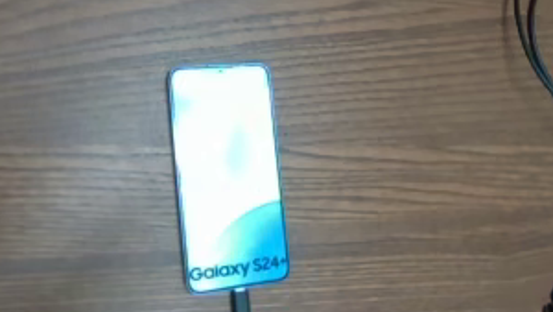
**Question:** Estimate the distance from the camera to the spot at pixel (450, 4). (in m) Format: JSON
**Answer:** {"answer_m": 0.515}

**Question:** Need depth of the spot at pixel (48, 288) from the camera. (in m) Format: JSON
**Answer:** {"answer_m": 0.392}

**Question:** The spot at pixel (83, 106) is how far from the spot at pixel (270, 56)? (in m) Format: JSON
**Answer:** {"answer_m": 0.142}

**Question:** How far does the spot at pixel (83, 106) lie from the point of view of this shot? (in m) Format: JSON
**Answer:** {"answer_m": 0.406}

